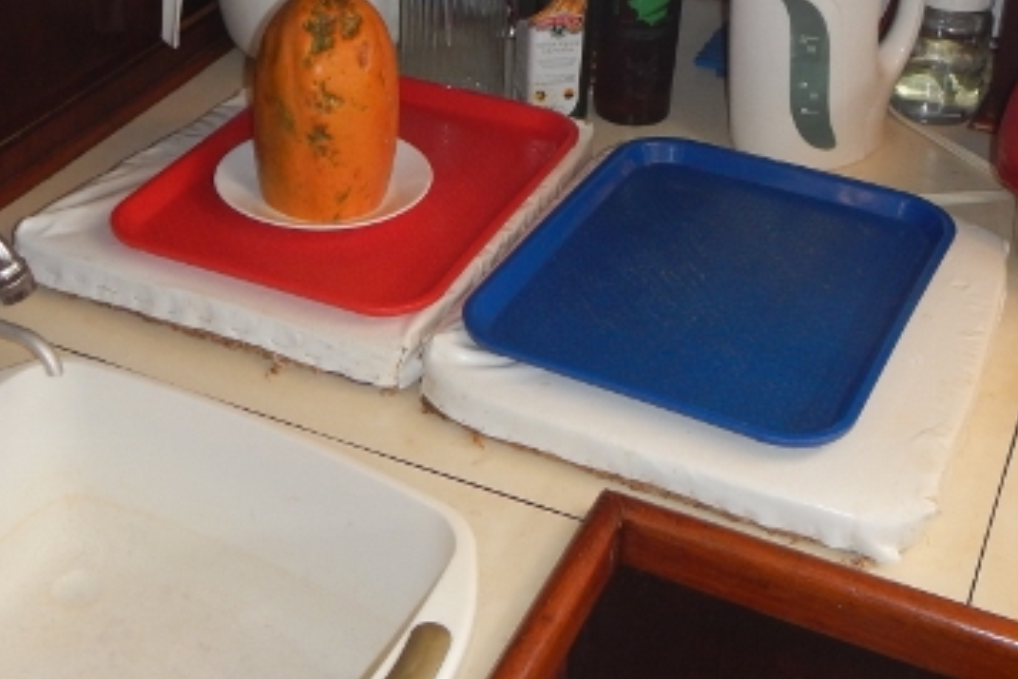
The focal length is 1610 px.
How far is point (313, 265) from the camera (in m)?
1.26
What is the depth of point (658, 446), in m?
1.14
